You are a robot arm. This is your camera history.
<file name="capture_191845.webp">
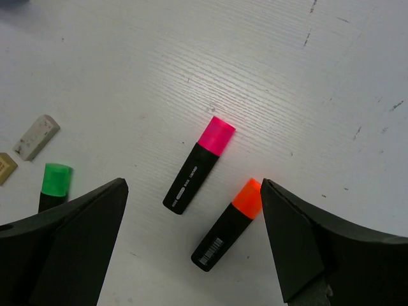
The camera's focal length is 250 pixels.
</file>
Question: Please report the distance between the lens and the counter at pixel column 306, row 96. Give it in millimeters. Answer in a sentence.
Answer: The distance between the lens and the counter at pixel column 306, row 96 is 245 millimeters.

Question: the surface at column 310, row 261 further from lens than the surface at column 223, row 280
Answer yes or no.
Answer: no

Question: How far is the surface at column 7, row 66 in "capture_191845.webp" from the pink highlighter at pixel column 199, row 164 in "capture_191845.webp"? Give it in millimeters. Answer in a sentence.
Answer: The straight-line distance between the surface at column 7, row 66 in "capture_191845.webp" and the pink highlighter at pixel column 199, row 164 in "capture_191845.webp" is 253 millimeters.

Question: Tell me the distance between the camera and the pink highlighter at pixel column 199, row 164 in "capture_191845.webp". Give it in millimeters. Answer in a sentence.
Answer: The range from the camera to the pink highlighter at pixel column 199, row 164 in "capture_191845.webp" is 246 millimeters.

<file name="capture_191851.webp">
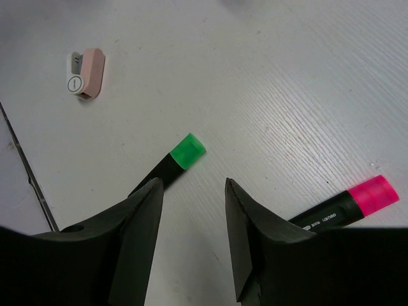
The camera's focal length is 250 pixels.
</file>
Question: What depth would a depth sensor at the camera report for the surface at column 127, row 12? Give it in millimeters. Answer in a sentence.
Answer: From the lens, the surface at column 127, row 12 is about 337 millimeters away.

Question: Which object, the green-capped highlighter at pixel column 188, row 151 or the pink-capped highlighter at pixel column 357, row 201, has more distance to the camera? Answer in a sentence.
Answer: Of the green-capped highlighter at pixel column 188, row 151 and the pink-capped highlighter at pixel column 357, row 201, the more distant from the viewpoint is the green-capped highlighter.

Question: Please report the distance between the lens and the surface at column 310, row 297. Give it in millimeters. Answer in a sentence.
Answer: The depth at the surface at column 310, row 297 is 41 millimeters.

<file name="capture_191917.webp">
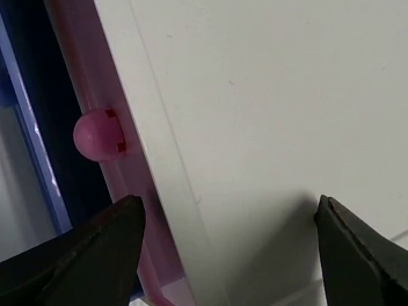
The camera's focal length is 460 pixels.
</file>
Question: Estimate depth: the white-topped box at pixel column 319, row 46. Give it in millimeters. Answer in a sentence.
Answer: Relative to the camera, the white-topped box at pixel column 319, row 46 sits at a depth of 149 millimeters.

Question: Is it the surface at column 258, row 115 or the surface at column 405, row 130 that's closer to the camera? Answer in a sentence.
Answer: Out of the surface at column 258, row 115 and the surface at column 405, row 130, closest to the camera is the surface at column 258, row 115.

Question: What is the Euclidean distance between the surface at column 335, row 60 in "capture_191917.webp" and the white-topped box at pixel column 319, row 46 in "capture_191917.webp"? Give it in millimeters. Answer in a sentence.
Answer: A string stretched from the surface at column 335, row 60 in "capture_191917.webp" to the white-topped box at pixel column 319, row 46 in "capture_191917.webp" would measure 8 millimeters.

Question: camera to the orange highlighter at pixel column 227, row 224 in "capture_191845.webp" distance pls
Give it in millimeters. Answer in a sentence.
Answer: The depth at the orange highlighter at pixel column 227, row 224 in "capture_191845.webp" is 244 millimeters.

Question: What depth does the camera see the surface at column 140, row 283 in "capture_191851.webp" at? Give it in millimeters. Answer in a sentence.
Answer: Along the camera's viewing axis, the surface at column 140, row 283 in "capture_191851.webp" is 99 millimeters out.

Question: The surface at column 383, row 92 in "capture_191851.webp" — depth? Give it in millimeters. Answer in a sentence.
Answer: Measured from the camera, the surface at column 383, row 92 in "capture_191851.webp" is 237 millimeters away.

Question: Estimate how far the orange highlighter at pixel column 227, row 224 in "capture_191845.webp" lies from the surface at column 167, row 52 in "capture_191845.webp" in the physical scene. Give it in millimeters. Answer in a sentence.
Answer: Measured in 3D, the distance from the surface at column 167, row 52 in "capture_191845.webp" to the orange highlighter at pixel column 227, row 224 in "capture_191845.webp" is 187 millimeters.

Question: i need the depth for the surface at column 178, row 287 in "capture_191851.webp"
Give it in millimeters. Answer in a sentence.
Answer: The camera sees the surface at column 178, row 287 in "capture_191851.webp" at a depth of 263 millimeters.

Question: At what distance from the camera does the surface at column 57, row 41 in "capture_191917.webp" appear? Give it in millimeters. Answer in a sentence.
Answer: The photo places the surface at column 57, row 41 in "capture_191917.webp" at a depth of 197 millimeters.

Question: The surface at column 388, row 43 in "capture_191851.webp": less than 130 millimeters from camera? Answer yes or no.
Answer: no

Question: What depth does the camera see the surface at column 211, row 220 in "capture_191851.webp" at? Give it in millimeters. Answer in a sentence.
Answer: The camera's distance to the surface at column 211, row 220 in "capture_191851.webp" comes out to 264 millimeters.

